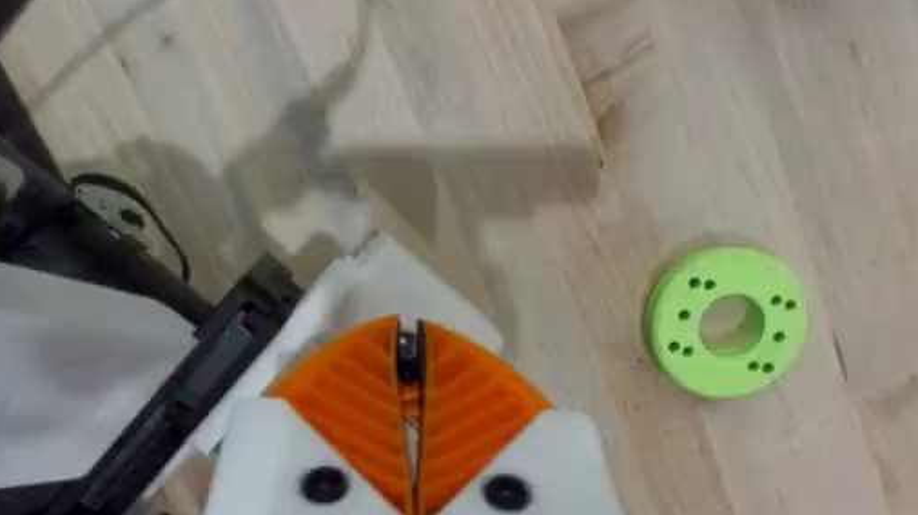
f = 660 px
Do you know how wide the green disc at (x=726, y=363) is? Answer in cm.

~9.1 centimetres

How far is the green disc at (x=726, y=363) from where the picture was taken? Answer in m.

~0.383 metres

